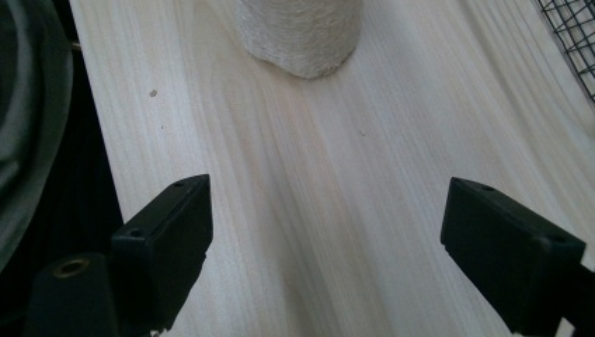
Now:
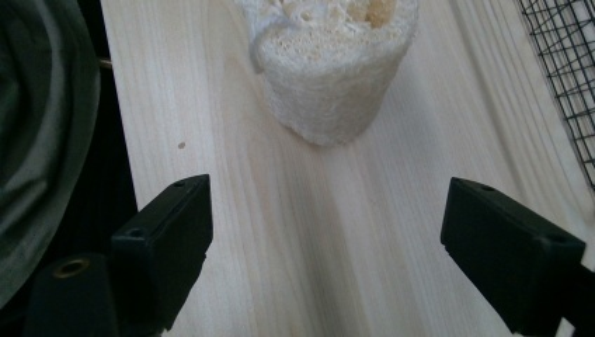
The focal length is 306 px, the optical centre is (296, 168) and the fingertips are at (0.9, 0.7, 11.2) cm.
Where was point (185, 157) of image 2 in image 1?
[158, 105]
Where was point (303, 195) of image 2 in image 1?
[287, 133]
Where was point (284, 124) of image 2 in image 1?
[259, 57]
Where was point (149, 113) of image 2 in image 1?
[116, 63]
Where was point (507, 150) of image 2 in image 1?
[497, 70]
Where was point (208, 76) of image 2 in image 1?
[177, 22]
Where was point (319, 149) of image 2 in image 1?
[300, 83]
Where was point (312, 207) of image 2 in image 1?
[297, 143]
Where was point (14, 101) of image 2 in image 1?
out of view
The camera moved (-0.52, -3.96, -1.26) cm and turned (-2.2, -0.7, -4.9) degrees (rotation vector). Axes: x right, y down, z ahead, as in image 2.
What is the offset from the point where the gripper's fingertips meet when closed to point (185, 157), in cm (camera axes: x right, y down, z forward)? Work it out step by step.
Match in image 1: (158, 105)
Lens distortion: small
With the camera's turn undone = (158, 105) rotated by (2.2, 0.7, 4.9) degrees = (168, 82)
Shift in y = 82 − 157 = -75 px
Pixels from centre = 82 − 168 = -86 px
Depth = (focal length × move down − pixels from centre × move ahead) / shift = (306 × (-3.96) − (-86) × (-1.26)) / (-75) = (-1211.76 − 108.36) / (-75) = -1320.12 / (-75) = 17.6 cm
Right of the camera = (x − centre x) × depth / focal length = (185 − 296) × 17.6 / 306 = -6.4 cm
Down from the camera = (y − centre y) × depth / focal length = (157 − 168) × 17.6 / 306 = -0.6 cm
From the fingertips = (right, down, depth) − fingertips = (-6.4, -0.6, 17.6) − (0.9, 0.7, 11.2) = (-7.3, -1.3, 6.4) cm
If I closed now, would that point be between the fingertips? no
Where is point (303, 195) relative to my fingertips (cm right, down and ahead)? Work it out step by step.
Match in image 1: (287, 133)
Lens distortion: small
With the camera's turn undone = (287, 133) rotated by (2.2, 0.7, 4.9) degrees = (294, 121)
Shift in y = 121 − 195 = -74 px
Pixels from centre = 121 − 168 = -47 px
Depth = (focal length × move down − pixels from centre × move ahead) / shift = (306 × (-3.96) − (-47) × (-1.26)) / (-74) = (-1211.76 − 59.22) / (-74) = -1270.98 / (-74) = 17.2 cm
Right of the camera = (x − centre x) × depth / focal length = (303 − 296) × 17.2 / 306 = 0.4 cm
Down from the camera = (y − centre y) × depth / focal length = (195 − 168) × 17.2 / 306 = 1.5 cm
From the fingertips = (right, down, depth) − fingertips = (0.4, 1.5, 17.2) − (0.9, 0.7, 11.2) = (-0.5, 0.8, 6.0) cm
If I closed now, would that point be between the fingertips? no
